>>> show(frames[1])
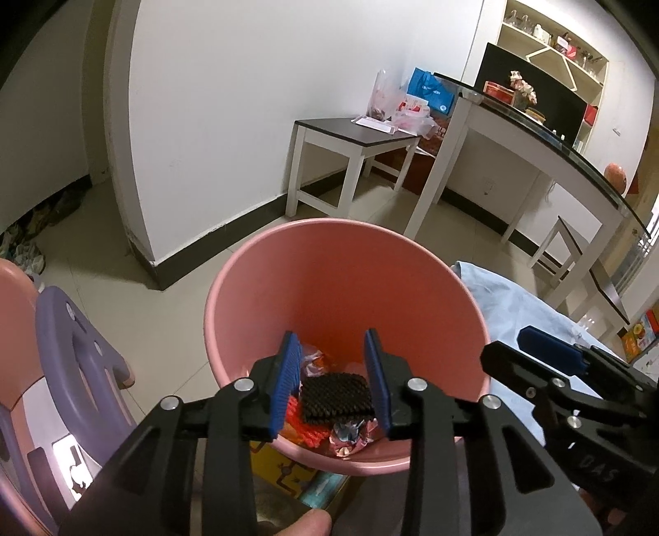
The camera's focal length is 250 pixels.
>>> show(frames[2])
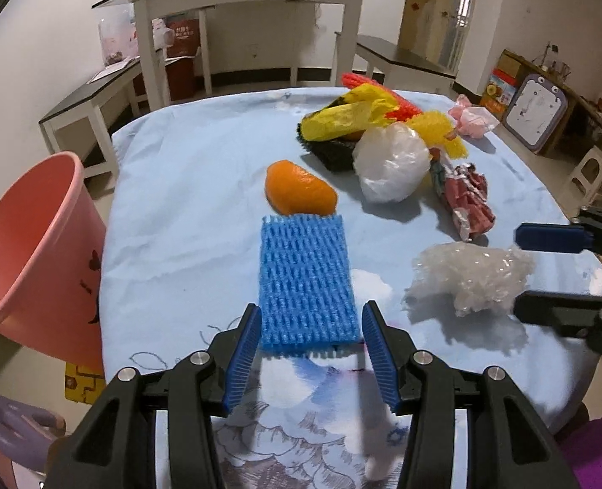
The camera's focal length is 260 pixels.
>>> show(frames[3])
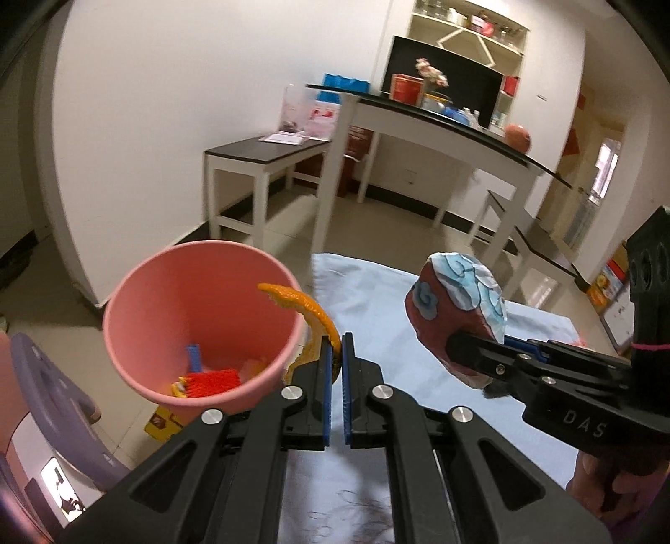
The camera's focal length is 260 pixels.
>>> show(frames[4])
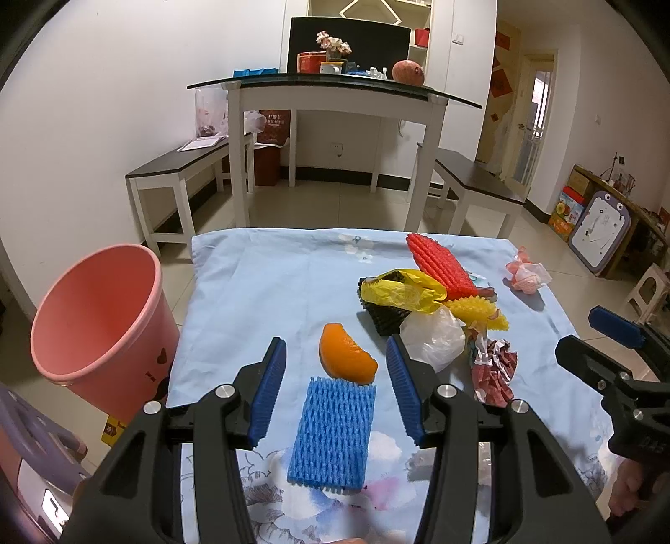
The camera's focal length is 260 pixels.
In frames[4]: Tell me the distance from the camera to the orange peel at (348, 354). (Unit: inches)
Maybe 8.3 inches.
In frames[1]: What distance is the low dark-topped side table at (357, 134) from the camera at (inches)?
I'd say 33.6 inches.
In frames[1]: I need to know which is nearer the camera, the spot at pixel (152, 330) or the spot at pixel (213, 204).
That's the spot at pixel (152, 330).
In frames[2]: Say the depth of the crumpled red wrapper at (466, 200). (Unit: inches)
Depth: 6.4 inches.
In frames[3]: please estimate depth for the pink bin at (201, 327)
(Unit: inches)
It's roughly 14.2 inches from the lens.
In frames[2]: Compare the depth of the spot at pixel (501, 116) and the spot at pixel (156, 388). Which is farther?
That's the spot at pixel (501, 116).
